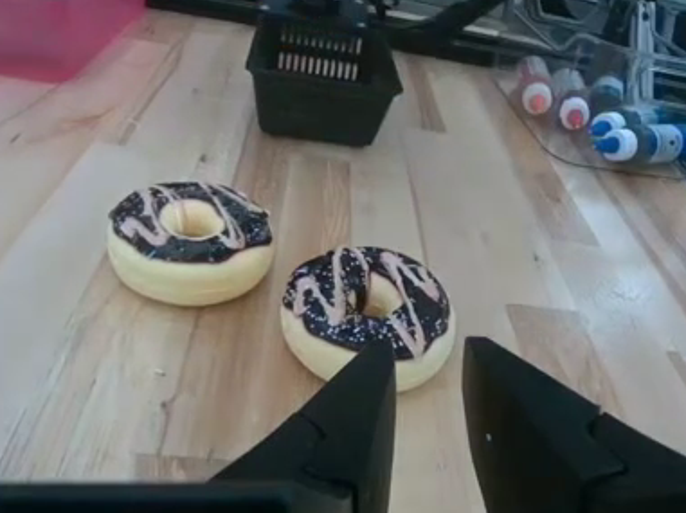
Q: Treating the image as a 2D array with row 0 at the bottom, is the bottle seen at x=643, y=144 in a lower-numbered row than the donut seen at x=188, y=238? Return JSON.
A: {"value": "no"}
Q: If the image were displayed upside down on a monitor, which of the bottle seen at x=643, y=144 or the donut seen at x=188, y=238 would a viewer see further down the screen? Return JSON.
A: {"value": "the bottle"}
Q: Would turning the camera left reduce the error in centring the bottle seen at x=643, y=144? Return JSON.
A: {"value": "no"}
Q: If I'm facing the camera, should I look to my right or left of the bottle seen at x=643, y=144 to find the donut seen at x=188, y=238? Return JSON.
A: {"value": "right"}
